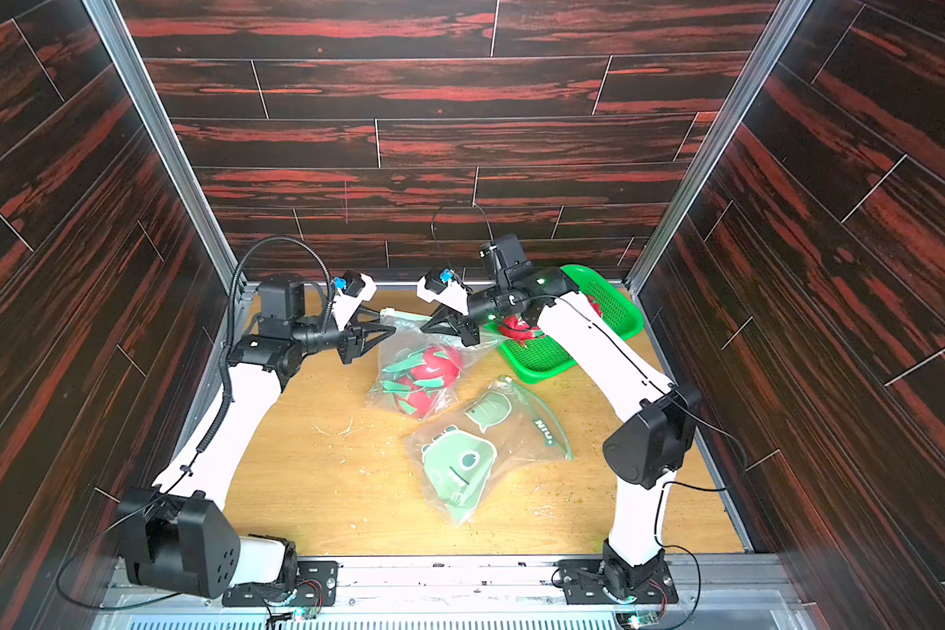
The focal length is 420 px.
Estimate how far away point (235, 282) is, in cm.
63.3
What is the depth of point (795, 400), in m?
0.73
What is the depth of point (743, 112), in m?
0.85
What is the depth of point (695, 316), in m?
0.99
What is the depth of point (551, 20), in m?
0.73
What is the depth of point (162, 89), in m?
0.84
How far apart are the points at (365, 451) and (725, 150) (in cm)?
102.9
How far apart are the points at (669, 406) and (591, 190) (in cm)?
65.5
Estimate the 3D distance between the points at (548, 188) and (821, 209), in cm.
48.7
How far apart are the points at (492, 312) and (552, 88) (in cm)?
49.1
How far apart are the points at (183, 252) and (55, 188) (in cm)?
35.9
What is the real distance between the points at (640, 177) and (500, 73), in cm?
44.2
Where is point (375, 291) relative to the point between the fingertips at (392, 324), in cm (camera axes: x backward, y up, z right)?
8.5, 5.1, -2.2
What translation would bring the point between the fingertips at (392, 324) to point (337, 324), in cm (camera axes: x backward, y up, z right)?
6.7, 0.0, -8.5
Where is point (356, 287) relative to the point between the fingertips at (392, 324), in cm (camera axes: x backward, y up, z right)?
10.7, 5.5, -4.9
